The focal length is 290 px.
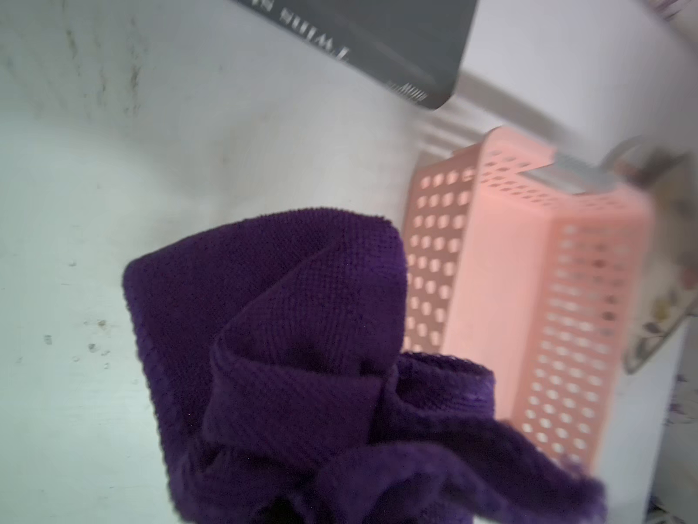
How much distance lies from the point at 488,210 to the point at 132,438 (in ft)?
1.115

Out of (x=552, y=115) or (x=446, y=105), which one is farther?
(x=552, y=115)

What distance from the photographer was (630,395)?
0.471 m

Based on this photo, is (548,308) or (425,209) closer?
(425,209)

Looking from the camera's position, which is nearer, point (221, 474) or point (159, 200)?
point (221, 474)

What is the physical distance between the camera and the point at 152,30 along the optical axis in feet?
0.578

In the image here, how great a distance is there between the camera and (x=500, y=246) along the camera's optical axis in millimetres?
302

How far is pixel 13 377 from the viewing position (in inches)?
6.77

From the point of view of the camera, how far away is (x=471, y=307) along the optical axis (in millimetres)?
298

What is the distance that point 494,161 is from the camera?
0.222 meters

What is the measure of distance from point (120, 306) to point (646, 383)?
0.716 m

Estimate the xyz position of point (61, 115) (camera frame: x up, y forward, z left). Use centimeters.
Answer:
(7.9, 16.5, 16.6)

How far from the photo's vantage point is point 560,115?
329mm

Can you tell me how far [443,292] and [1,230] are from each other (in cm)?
26.7

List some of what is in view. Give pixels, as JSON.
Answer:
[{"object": "bunched purple cloth", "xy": [293, 318]}]

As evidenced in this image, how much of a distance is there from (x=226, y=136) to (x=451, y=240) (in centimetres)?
16.8

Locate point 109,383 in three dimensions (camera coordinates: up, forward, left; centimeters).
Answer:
(-7.5, 19.1, 15.8)

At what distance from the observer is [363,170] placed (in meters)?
0.241
